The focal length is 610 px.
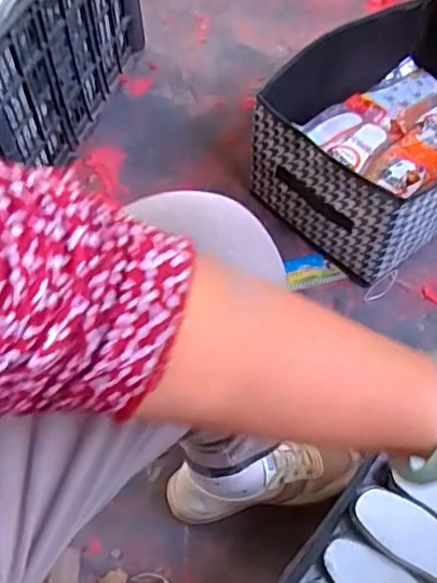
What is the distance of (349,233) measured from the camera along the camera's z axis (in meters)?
0.897

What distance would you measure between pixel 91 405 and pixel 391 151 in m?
0.829

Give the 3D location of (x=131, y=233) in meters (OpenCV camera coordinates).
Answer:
(-0.038, -0.025, 0.278)

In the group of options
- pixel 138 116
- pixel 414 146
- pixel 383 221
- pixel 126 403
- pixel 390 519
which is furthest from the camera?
pixel 138 116

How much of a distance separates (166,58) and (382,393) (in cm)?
113.3

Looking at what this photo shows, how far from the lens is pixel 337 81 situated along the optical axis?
1049 mm

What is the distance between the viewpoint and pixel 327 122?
3.458 feet

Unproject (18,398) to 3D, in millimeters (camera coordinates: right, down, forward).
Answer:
(-89, 49, 279)

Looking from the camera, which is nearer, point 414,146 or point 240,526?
point 240,526

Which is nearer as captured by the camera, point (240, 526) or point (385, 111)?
point (240, 526)

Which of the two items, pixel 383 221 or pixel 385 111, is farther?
pixel 385 111

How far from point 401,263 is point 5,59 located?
0.638 m

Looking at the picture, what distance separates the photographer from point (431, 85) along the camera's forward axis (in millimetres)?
1113

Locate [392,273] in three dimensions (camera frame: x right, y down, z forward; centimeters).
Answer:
(27.3, -2.7, 93.8)

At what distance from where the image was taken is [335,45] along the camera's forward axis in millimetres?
995

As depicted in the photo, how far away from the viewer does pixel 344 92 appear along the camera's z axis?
3.530ft

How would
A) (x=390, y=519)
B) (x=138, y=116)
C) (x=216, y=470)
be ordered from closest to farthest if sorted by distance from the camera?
(x=216, y=470)
(x=390, y=519)
(x=138, y=116)

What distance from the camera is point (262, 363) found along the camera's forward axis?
0.936ft

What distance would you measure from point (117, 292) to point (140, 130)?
0.990m

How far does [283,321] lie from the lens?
29.2 cm

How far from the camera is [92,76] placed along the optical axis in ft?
3.796

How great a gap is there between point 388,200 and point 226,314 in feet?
1.857

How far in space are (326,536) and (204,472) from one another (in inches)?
7.18
